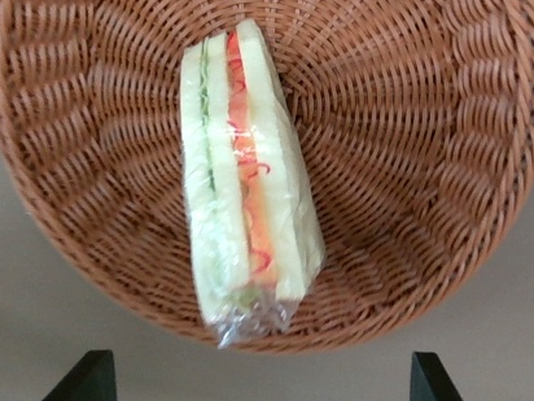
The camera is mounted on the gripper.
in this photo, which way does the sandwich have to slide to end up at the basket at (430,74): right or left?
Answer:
right
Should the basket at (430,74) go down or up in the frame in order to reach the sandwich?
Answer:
down
